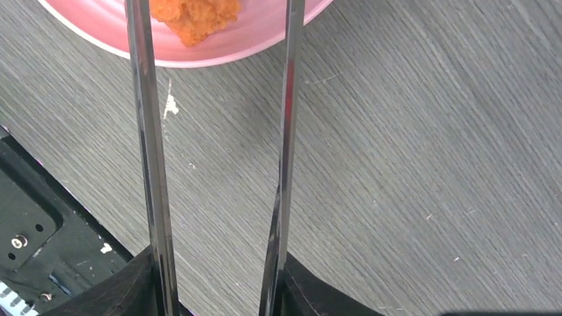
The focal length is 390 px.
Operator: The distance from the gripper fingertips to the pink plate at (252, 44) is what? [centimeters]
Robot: ~10 cm.
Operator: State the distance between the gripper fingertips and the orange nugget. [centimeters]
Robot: ~11 cm.
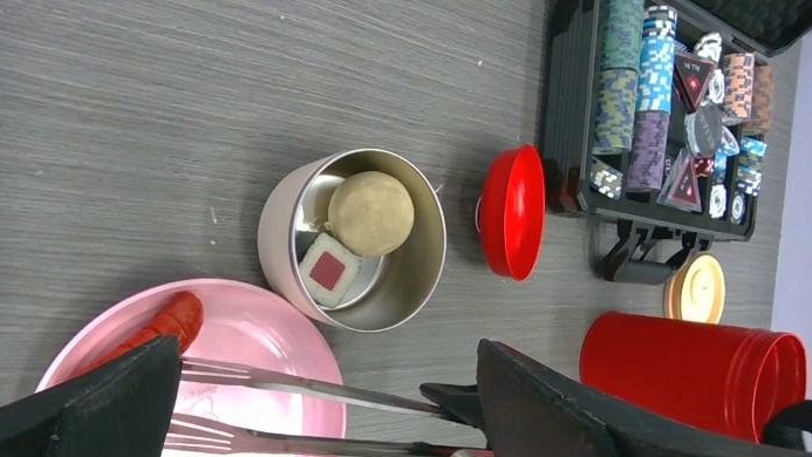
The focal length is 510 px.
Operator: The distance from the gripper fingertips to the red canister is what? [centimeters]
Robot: ~43 cm.
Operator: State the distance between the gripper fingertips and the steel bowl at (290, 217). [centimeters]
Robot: ~15 cm.
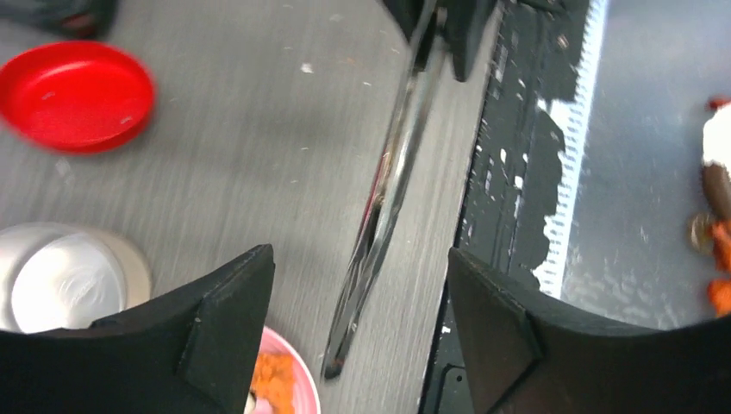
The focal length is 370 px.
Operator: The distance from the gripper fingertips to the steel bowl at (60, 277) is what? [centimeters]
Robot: ~31 cm.
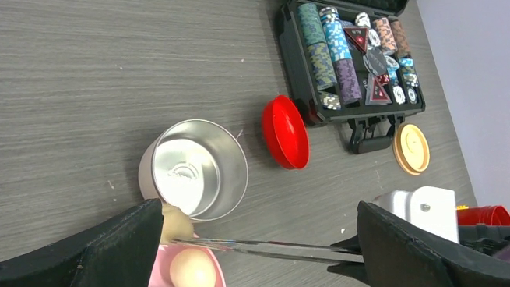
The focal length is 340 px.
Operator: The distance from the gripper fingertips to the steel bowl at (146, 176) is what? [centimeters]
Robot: ~24 cm.
